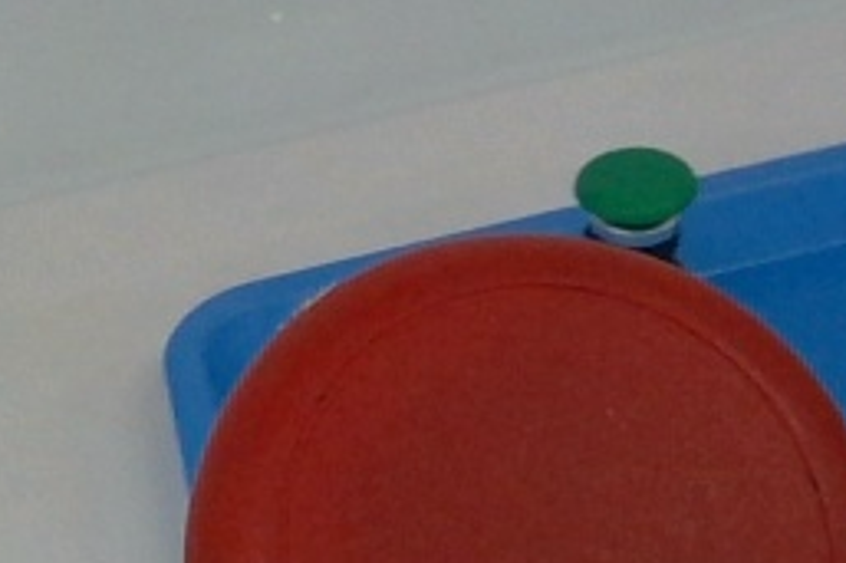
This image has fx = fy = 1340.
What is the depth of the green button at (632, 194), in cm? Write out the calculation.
True size ≈ 3.6 cm
Opposite edges: (576, 176), (685, 212)
Size in the image = √((685 - 576)² + (212 - 176)²) = 115 px
Distance from the camera = focal length × true size / size in the image = 1340 × 3.6 / 115 = 41.9 cm
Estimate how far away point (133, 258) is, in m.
0.56
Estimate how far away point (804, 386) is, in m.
0.07
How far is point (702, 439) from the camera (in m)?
0.07
